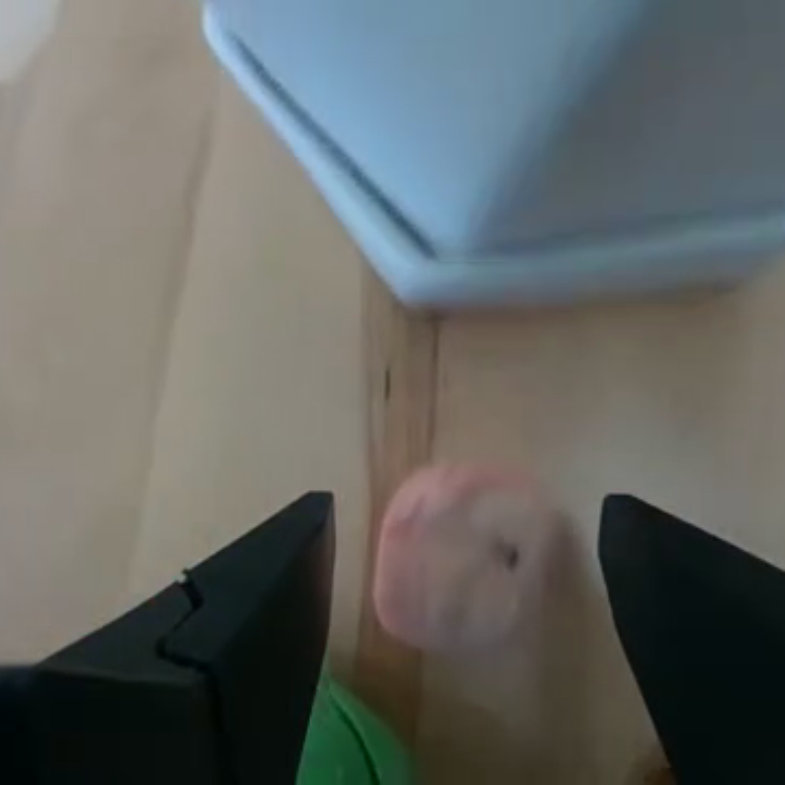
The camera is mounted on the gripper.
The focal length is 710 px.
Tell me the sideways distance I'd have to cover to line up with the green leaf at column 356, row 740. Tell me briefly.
Something like 1.8 centimetres to the left.
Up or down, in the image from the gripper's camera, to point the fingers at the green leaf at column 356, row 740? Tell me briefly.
Down, in its own frame.
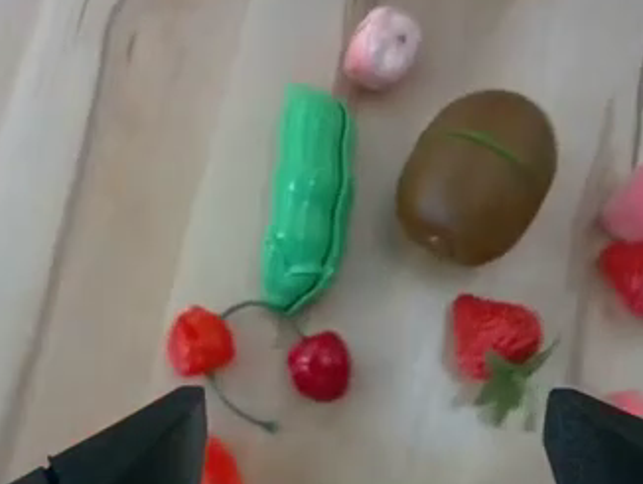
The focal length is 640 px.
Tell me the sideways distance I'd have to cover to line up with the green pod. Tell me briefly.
Something like 1.6 centimetres to the left.
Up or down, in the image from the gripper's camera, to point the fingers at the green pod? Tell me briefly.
Up, in its own frame.
